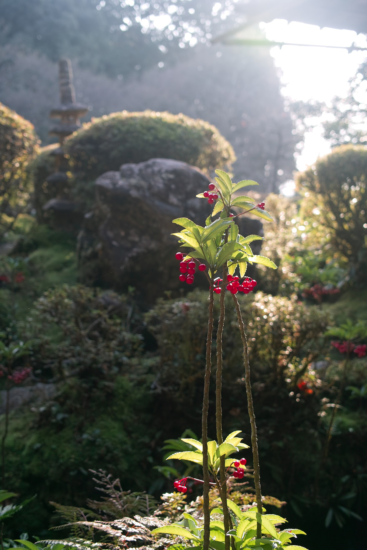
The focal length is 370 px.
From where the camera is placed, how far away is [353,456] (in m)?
3.69

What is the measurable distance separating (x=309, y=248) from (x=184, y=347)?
570 cm

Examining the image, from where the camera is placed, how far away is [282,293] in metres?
6.35

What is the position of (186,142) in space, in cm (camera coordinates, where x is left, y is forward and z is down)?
(-7, 727, -263)

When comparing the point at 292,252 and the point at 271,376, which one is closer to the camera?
the point at 271,376

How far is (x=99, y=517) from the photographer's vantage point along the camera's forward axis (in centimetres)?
181

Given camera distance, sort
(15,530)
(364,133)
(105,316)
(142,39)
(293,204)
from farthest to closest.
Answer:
(142,39) → (364,133) → (293,204) → (105,316) → (15,530)

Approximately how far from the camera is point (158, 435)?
3703mm

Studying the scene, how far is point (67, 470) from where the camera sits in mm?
3293

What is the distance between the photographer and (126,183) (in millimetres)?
5699

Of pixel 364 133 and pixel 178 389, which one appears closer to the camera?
pixel 178 389

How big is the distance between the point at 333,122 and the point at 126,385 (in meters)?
14.8

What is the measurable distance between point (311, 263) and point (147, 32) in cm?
2750

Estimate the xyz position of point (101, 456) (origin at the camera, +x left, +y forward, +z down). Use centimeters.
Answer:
(76, 341, 168)

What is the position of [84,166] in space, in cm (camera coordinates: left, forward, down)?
(204, 759, -224)

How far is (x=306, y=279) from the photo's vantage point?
6844 mm

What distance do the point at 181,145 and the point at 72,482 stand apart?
237 inches

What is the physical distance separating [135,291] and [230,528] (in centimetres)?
435

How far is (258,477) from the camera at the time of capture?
55.6 inches

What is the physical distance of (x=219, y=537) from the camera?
4.62 feet

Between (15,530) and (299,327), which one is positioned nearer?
(15,530)

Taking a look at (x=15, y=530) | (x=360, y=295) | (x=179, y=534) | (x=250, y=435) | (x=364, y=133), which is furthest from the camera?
(x=364, y=133)

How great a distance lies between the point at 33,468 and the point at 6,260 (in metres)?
3.94
